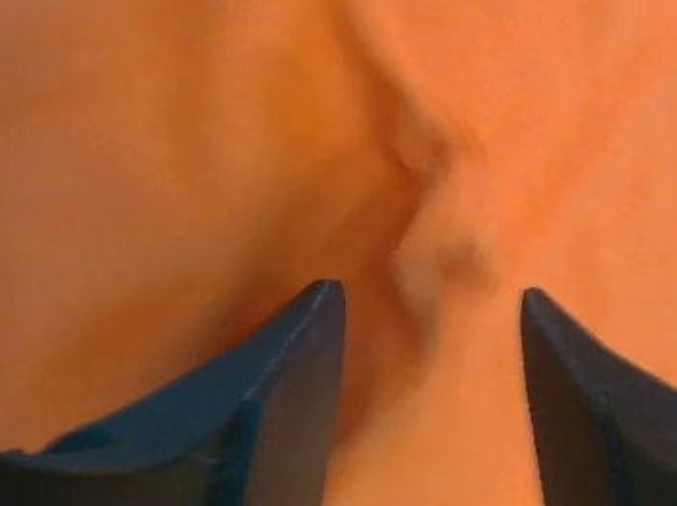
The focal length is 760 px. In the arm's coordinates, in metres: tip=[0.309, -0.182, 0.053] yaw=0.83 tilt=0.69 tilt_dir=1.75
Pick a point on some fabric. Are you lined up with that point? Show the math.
Fabric: at (644, 28)
Spot straight below the gripper: (359, 238)
Gap right in the picture ≈ 0.081 m
Gap up in the picture ≈ 0.045 m
Picture right, in the arm's axes = (cos(yaw), sin(yaw)) = (cos(0.83), sin(0.83)) = (0.675, 0.738)
Picture up, in the arm's axes = (-sin(yaw), cos(yaw)) = (-0.738, 0.675)
Move = gap right × picture right + gap up × picture up = 0.081 × (0.675, 0.738) + 0.045 × (-0.738, 0.675) = (0.021, 0.090) m
Target = tip + move = (0.309, -0.182) + (0.021, 0.090) = (0.330, -0.092) m
Distance to move = √(0.021² + 0.090²) = 0.092 m
Lined up (within 0.02 m)? 0.092 ≥ 0.02, so no
